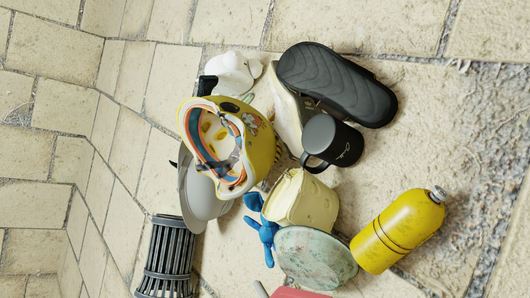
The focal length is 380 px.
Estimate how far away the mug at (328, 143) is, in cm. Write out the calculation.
Edges: (301, 143), (364, 143)
True size parallel to the image plane ≈ 11.5 cm
Size in the image = 364 - 301 = 63 px
Depth = focal length * true size / size in the image = 380 * 11.5 / 63 = 69.4 cm
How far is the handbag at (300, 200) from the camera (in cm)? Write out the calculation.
Edges: (271, 188), (337, 218)
True size parallel to the image plane ≈ 13.2 cm
Size in the image = sqrt((337 - 271)^2 + (218 - 188)^2) = 72 px
Depth = focal length * true size / size in the image = 380 * 13.2 / 72 = 69.7 cm
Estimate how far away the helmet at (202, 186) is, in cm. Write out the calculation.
Edges: (179, 148), (231, 208)
True size parallel to the image plane ≈ 20.4 cm
Size in the image = sqrt((231 - 179)^2 + (208 - 148)^2) = 79 px
Depth = focal length * true size / size in the image = 380 * 20.4 / 79 = 98.1 cm
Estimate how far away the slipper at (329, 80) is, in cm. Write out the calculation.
Edges: (282, 54), (393, 117)
True size parallel to the image plane ≈ 24.4 cm
Size in the image = sqrt((393 - 282)^2 + (117 - 54)^2) = 128 px
Depth = focal length * true size / size in the image = 380 * 24.4 / 128 = 72.4 cm
